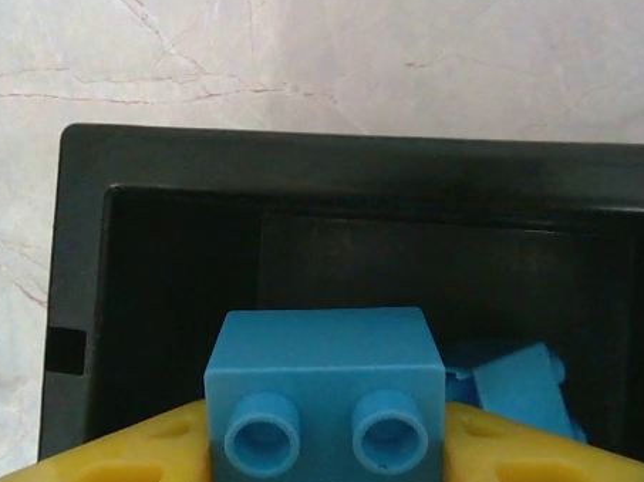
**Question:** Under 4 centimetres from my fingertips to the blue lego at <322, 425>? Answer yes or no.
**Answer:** yes

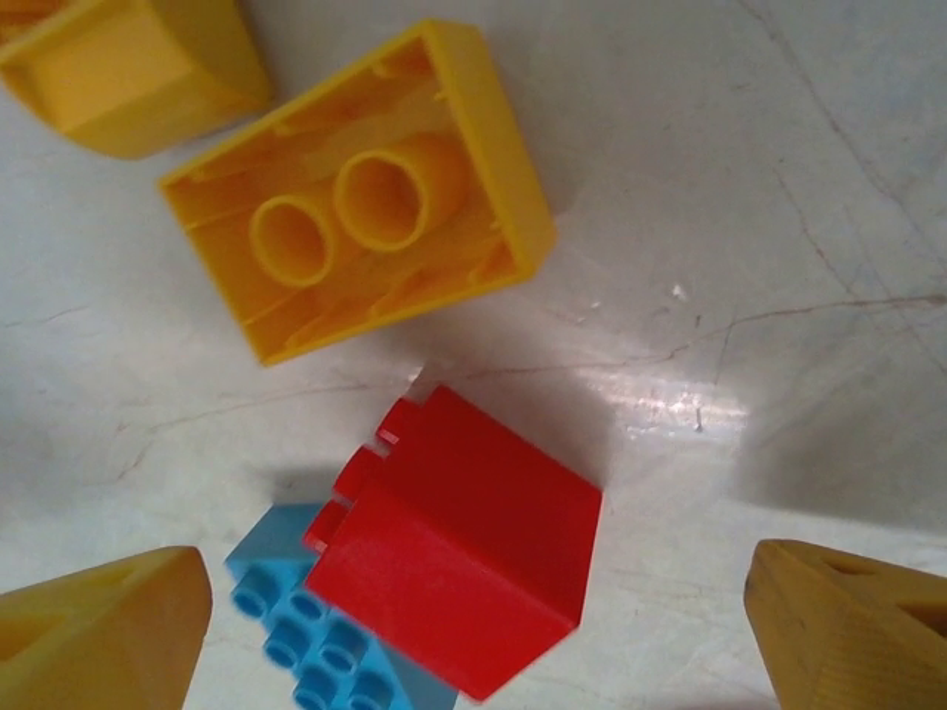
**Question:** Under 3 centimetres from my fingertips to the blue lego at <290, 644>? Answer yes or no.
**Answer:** no

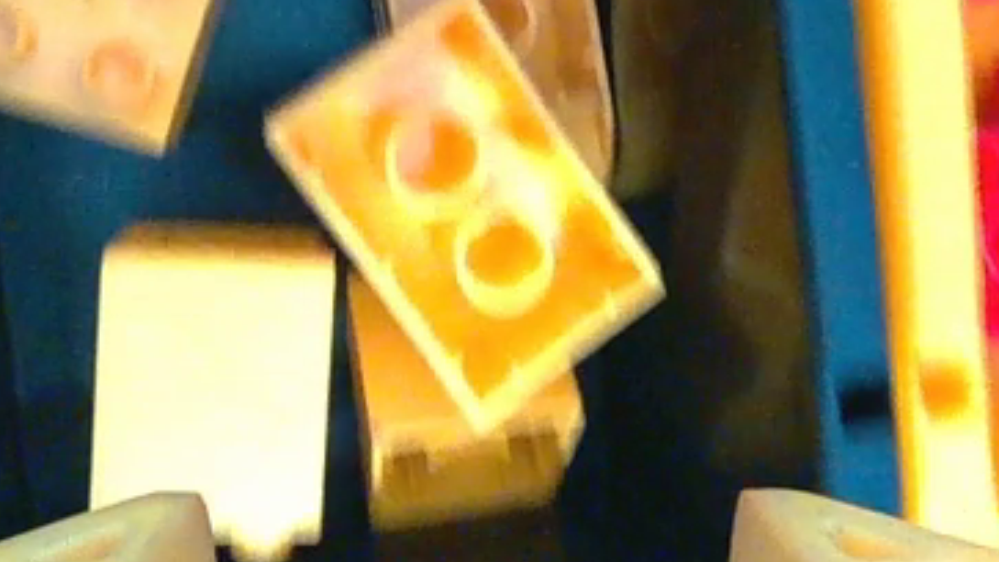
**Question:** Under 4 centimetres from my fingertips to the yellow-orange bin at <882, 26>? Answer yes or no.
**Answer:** no

